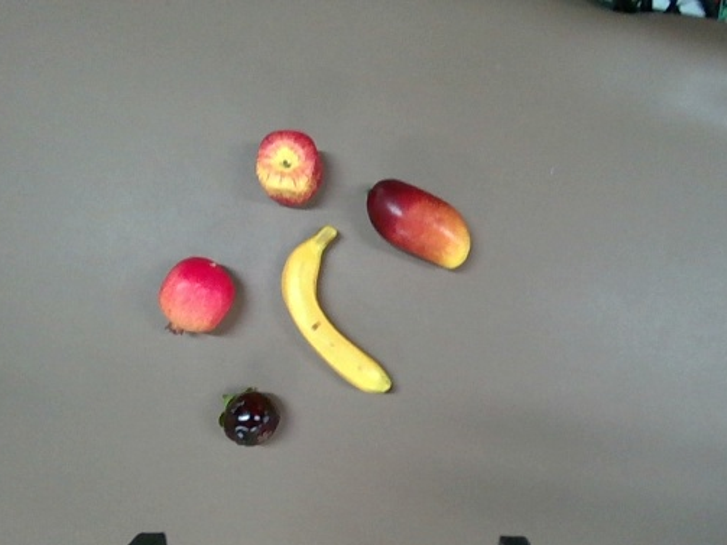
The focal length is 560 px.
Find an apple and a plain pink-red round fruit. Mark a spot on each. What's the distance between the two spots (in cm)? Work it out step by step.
Apple: pixel (291, 166), depth ≈ 56.2 cm
Plain pink-red round fruit: pixel (197, 289), depth ≈ 56.9 cm
Offset across the image ≈ 15.6 cm
Depth offset = 56.9 − 56.2 = 0.7 cm
Distance = √(offset across the image² + depth offset²) = √(15.6² + 0.7²) = 15.6 cm
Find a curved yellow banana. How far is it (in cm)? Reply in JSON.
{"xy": [349, 360], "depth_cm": 60.2}
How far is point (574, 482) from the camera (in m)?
0.637
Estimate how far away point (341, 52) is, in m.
0.613
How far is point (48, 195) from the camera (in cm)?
63.2
